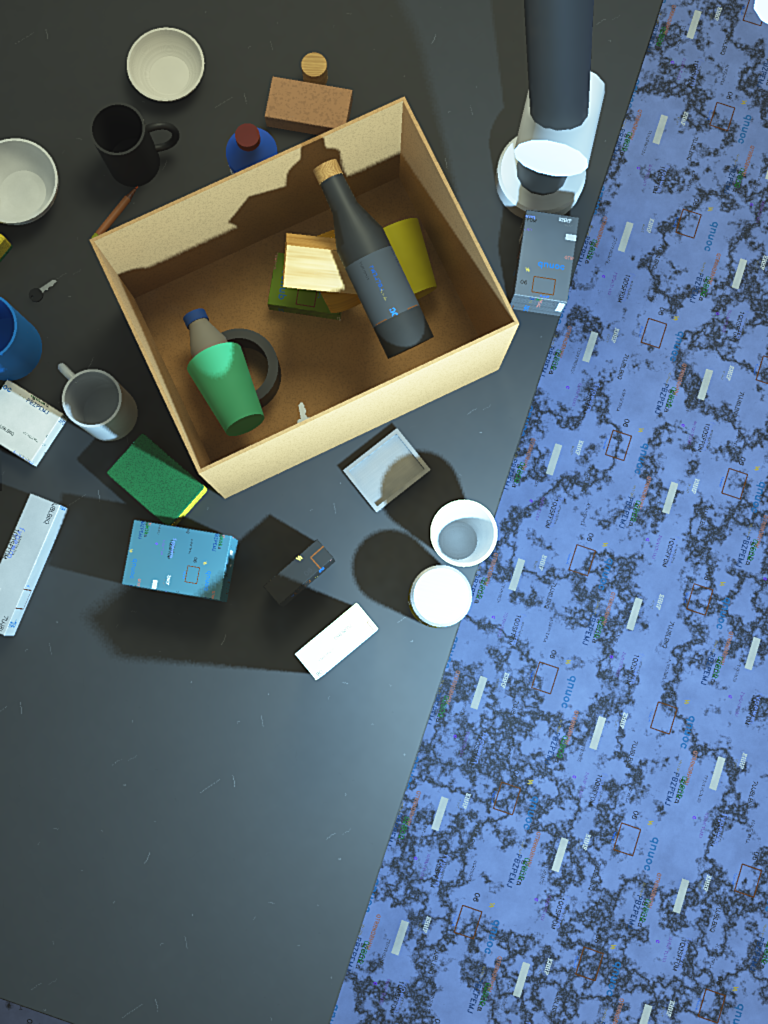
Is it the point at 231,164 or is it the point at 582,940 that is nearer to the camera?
the point at 231,164

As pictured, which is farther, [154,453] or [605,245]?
[605,245]

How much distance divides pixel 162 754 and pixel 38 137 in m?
0.844

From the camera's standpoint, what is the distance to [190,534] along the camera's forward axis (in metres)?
1.406

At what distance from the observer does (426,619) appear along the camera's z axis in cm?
135.7

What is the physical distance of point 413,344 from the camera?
4.249ft

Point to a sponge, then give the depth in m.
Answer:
[157,481], 1.452 m

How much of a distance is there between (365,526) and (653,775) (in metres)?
1.009

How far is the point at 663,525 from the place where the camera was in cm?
223.1

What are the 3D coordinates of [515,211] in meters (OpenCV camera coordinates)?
(0.176, -0.402, 1.514)

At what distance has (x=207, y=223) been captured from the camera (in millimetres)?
1389

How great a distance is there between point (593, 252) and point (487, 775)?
1.064 metres

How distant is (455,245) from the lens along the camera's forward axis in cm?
139.4

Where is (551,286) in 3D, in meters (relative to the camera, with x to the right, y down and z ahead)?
(0.215, -0.290, 1.454)

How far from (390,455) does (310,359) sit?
0.167m

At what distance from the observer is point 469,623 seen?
2206 millimetres

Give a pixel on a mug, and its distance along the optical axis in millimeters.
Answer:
(121, 136), 1519 millimeters

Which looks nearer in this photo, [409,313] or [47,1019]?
[409,313]

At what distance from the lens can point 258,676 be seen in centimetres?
145.6
